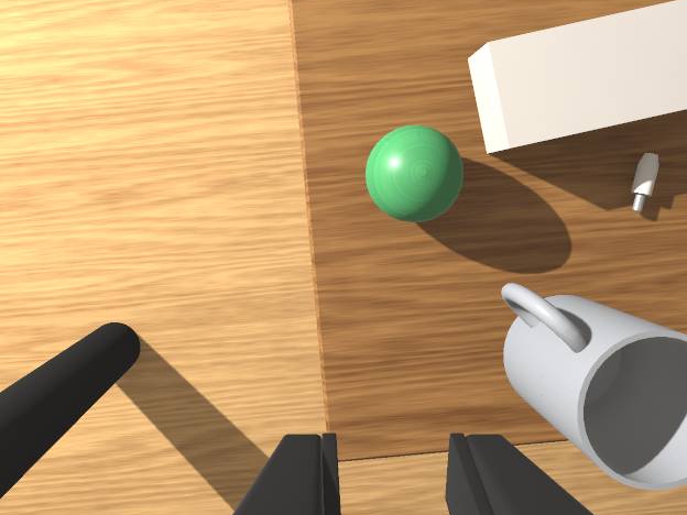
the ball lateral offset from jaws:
4.6 cm to the right
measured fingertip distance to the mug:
36.9 cm
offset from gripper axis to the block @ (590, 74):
14.6 cm to the right / 2.8 cm up
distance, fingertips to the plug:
37.9 cm
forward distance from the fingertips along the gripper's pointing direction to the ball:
27.7 cm
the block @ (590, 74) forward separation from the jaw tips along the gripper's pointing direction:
30.4 cm
